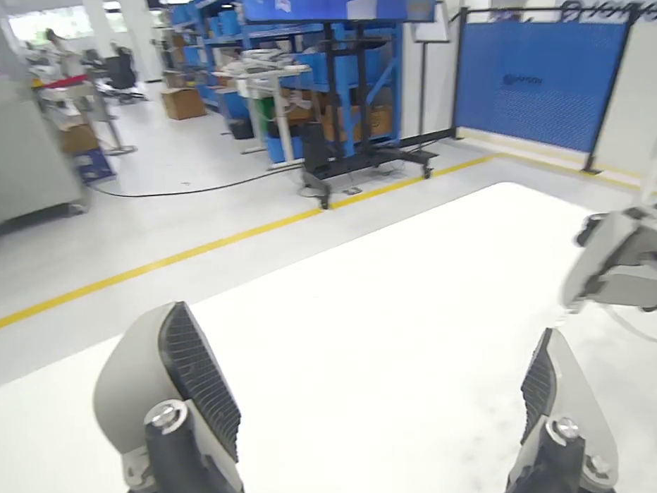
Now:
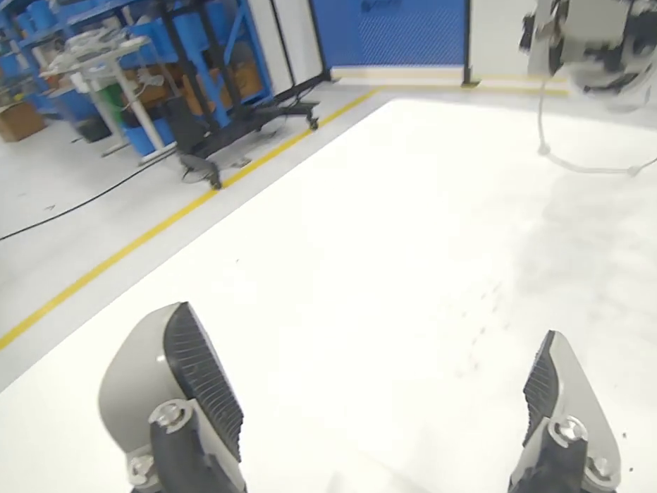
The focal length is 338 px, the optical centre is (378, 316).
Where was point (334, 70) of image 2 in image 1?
[461, 129]
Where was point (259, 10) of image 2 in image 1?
[409, 64]
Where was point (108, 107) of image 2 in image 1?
[259, 115]
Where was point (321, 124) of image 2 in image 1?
[434, 175]
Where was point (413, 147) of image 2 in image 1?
[508, 235]
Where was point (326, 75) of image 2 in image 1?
[452, 132]
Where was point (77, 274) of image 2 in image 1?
[187, 245]
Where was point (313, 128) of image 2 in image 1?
[425, 176]
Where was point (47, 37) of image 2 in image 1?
[228, 42]
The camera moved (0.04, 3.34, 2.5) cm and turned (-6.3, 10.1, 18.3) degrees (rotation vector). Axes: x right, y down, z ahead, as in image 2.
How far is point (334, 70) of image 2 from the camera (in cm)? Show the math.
Same point in image 1: (461, 129)
Lens distortion: too large to triangulate
Depth ≈ 341.2 cm
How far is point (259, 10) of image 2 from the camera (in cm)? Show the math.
Same point in image 1: (409, 64)
Lens distortion: too large to triangulate
Depth ≈ 258.0 cm
